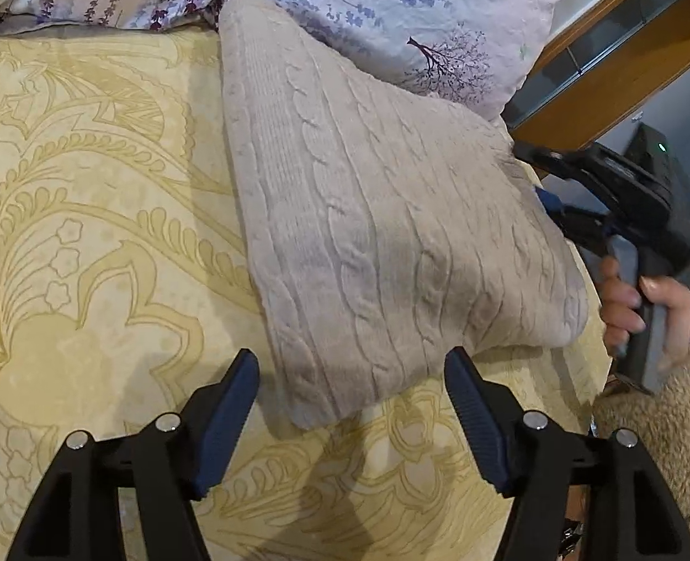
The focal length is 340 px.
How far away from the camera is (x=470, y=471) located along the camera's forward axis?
6.14 inches

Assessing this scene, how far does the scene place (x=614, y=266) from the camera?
0.20m

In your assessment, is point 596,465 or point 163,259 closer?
point 596,465

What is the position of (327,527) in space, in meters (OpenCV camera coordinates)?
(-0.007, 0.096, 0.106)

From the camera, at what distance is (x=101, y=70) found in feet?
0.41

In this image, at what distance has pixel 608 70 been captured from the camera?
3.286 feet

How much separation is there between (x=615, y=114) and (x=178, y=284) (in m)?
1.78

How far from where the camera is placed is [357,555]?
105 mm

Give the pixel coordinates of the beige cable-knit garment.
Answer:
(388, 241)

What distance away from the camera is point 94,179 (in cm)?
10.8

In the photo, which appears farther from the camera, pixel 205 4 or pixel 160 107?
pixel 205 4

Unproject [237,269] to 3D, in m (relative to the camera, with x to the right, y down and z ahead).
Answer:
(-0.044, -0.004, 0.133)

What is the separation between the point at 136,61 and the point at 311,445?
0.23 metres

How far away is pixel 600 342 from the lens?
1.283 feet

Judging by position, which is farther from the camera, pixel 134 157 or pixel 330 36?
pixel 330 36

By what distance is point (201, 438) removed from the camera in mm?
70

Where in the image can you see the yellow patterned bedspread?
(52, 241)

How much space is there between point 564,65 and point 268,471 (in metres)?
1.80

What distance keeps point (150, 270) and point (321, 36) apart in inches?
8.69
